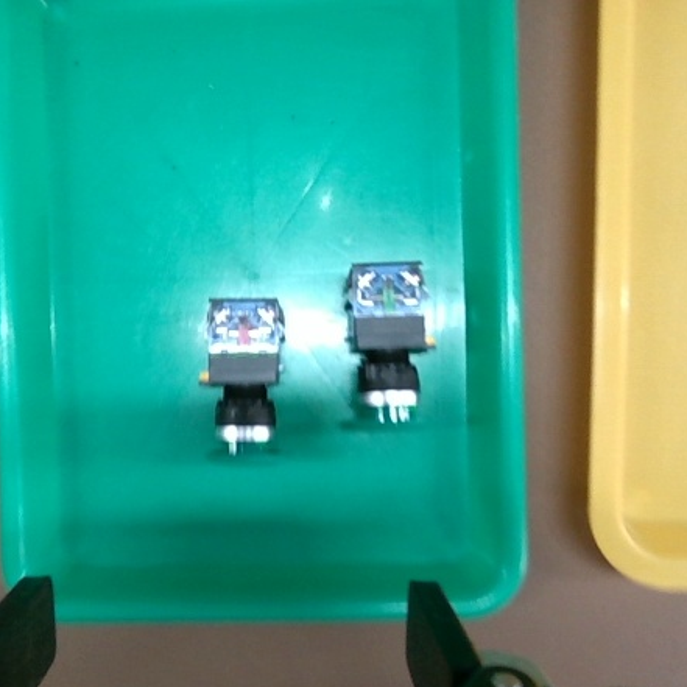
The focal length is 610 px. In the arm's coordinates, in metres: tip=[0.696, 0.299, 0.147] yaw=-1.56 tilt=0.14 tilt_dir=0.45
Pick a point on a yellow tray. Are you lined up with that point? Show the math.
Yellow tray: pixel (683, 273)
Going straight down, the gripper lands at: (270, 496)
Error right in the picture ≈ 0.207 m
Error up in the picture ≈ 0.109 m
Picture right, in the arm's axes = (cos(yaw), sin(yaw)) = (cos(-1.56), sin(-1.56)) = (0.011, -1.000)
Picture up, in the arm's axes = (-sin(yaw), cos(yaw)) = (1.000, 0.011)
Move = error right × picture right + error up × picture up = 0.207 × (0.011, -1.000) + 0.109 × (1.000, 0.011) = (0.111, -0.206) m
Target = tip + move = (0.696, 0.299) + (0.111, -0.206) = (0.807, 0.093) m
Length of the move = √(0.111² + (-0.206)²) = 0.234 m
Lined up (within 0.02 m)? 0.234 ≥ 0.02, so no
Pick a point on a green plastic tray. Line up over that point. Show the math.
Green plastic tray: pixel (190, 151)
Going straight down, the gripper lands at: (270, 496)
Error right in the picture ≈ -0.038 m
Error up in the picture ≈ 0.176 m
Picture right, in the arm's axes = (cos(yaw), sin(yaw)) = (cos(-1.56), sin(-1.56)) = (0.011, -1.000)
Picture up, in the arm's axes = (-sin(yaw), cos(yaw)) = (1.000, 0.011)
Move = error right × picture right + error up × picture up = -0.038 × (0.011, -1.000) + 0.176 × (1.000, 0.011) = (0.176, 0.040) m
Target = tip + move = (0.696, 0.299) + (0.176, 0.040) = (0.872, 0.339) m
Length of the move = √(0.176² + 0.040²) = 0.180 m
Lined up already (within 0.02 m)? 0.180 ≥ 0.02, so no
